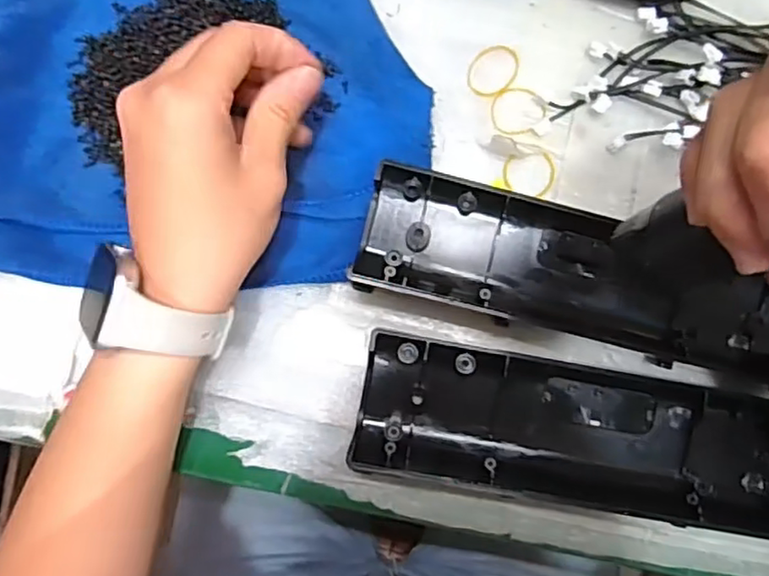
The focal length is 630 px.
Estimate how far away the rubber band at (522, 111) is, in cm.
35.7
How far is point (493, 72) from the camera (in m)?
0.355
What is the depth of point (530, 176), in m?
0.354
